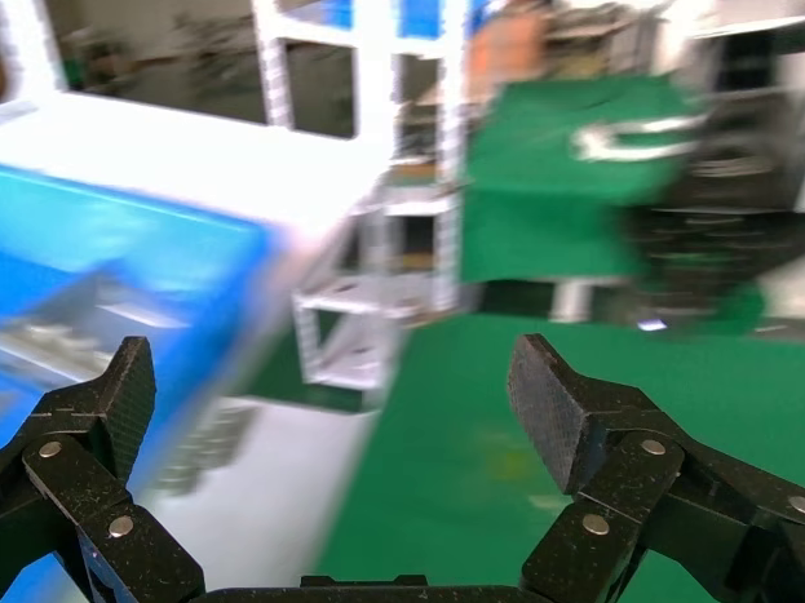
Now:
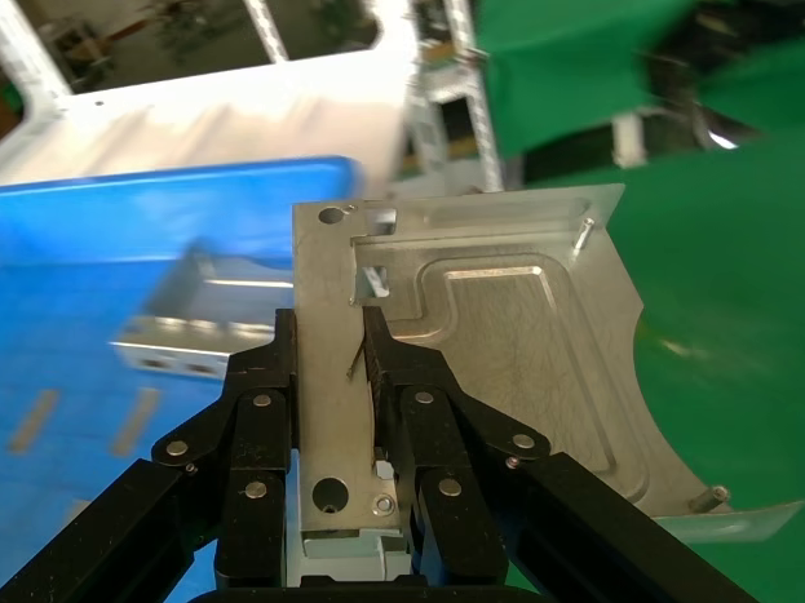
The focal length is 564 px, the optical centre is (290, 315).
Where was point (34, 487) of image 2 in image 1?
out of view
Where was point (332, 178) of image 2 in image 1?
[260, 244]
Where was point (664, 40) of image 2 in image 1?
[622, 224]
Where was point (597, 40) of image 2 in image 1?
[566, 206]
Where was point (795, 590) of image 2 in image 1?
out of view
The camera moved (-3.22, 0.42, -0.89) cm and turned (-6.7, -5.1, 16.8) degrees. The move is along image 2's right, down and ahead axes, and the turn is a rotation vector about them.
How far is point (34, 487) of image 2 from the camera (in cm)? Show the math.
Same point in image 1: out of view, so can't triangulate
Depth by eye ~ 31.7 cm
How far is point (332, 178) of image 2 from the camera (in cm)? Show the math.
Same point in image 1: (260, 244)
Lens distortion: small
With the camera's turn undone = (260, 244) rotated by (6.7, 5.1, -16.8) degrees = (280, 182)
Parallax in x = 280 - 332 = -52 px
Pixels from centre = 280 - 290 = -10 px
Depth = (focal length * move right - pixels from centre * move ahead) / parallax = (564 * (-3.22) - (-10) * (-0.89)) / (-52) = (-1816.08 - 8.9) / (-52) = -1824.98 / (-52) = 35.1 cm
